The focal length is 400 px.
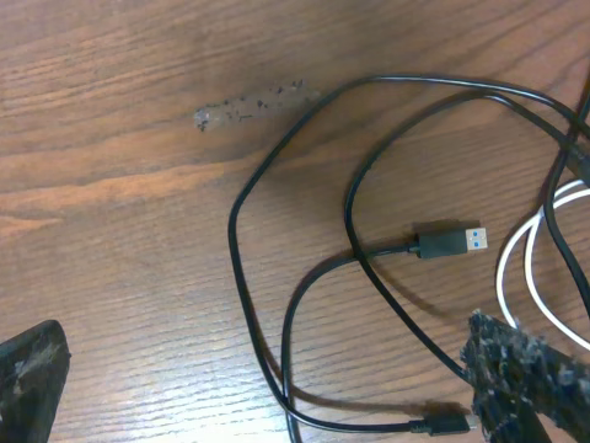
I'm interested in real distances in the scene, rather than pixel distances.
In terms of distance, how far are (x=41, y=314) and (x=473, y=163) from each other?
282mm

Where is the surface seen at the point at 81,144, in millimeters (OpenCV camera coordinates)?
(-141, -51, 250)

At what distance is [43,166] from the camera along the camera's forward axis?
0.814 feet

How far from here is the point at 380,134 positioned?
0.826 ft

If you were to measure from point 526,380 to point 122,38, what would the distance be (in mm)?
287

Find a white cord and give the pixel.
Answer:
(500, 273)

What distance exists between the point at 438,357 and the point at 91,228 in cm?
22.3

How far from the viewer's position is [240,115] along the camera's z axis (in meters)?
0.253

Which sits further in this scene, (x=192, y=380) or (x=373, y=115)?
(x=373, y=115)

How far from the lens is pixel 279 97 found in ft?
0.836

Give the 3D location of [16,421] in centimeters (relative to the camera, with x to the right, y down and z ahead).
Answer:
(-5.7, 4.1, 7.6)

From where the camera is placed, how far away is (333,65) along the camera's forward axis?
258mm

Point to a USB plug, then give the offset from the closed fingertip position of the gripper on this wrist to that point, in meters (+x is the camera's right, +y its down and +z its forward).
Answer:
(448, 241), offset (0.096, -0.023, 0.143)

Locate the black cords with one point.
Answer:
(237,234)

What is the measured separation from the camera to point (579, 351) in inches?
9.28

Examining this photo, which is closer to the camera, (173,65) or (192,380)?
(192,380)

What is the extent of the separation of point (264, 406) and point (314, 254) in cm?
9.3

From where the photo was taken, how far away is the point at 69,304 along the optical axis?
23.6 centimetres

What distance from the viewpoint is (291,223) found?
9.61 inches
